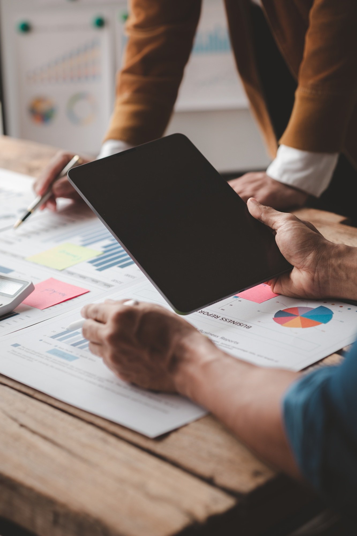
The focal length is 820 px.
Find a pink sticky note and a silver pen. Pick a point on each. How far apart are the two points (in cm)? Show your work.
Pink sticky note: at (52, 293), depth ≈ 96.6 cm
Silver pen: at (49, 192), depth ≈ 125.9 cm
Offset across the image ≈ 15.6 cm
Depth offset = 125.9 - 96.6 = 29.3 cm
Distance = sqrt(offset across the image^2 + depth offset^2) = sqrt(15.6^2 + 29.3^2) = 33.2 cm
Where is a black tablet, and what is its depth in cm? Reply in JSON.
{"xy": [179, 222], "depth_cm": 93.6}
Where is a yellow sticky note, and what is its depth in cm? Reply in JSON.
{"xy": [64, 256], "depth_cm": 107.5}
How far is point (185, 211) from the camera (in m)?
0.95
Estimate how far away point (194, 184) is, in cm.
97.7
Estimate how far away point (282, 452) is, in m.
0.69
